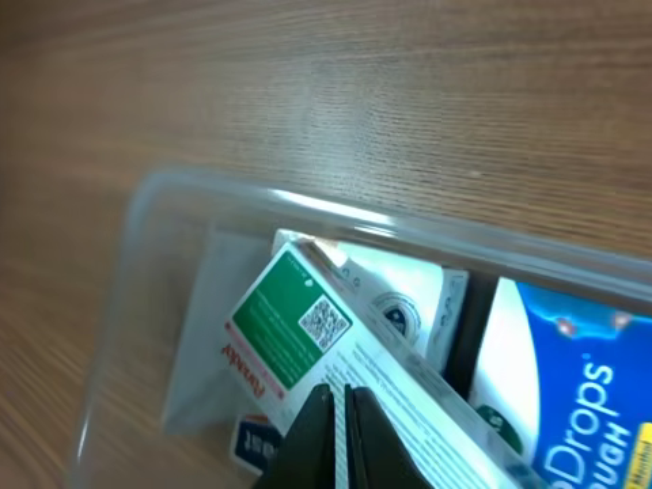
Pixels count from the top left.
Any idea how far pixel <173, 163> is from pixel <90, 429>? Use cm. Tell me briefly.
roughly 19.8 cm

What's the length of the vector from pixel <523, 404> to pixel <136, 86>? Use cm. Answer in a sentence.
That's roughly 33.2 cm.

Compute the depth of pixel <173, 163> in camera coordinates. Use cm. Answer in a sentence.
I'd estimate 30.5 cm.

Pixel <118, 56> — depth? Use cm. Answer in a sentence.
Its depth is about 35.4 cm.

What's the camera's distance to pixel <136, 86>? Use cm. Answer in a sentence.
The depth is 33.7 cm.

